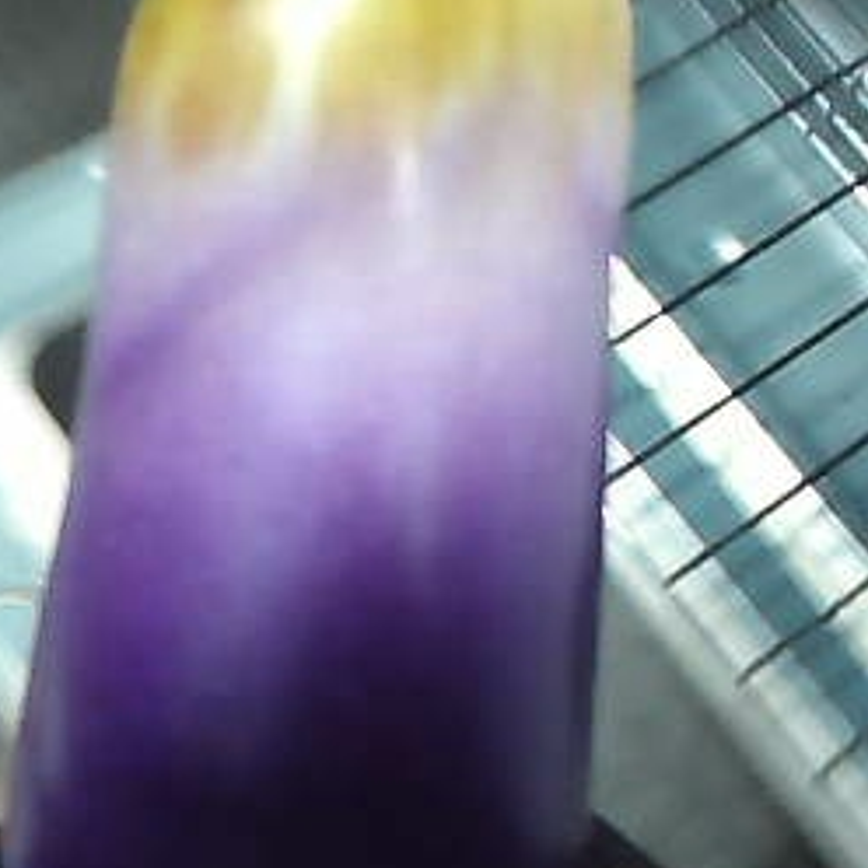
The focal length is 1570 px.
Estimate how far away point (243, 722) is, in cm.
8.6
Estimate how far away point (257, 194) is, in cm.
9.0
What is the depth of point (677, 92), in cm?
39.6
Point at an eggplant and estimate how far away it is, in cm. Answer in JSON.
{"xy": [299, 817], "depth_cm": 8.6}
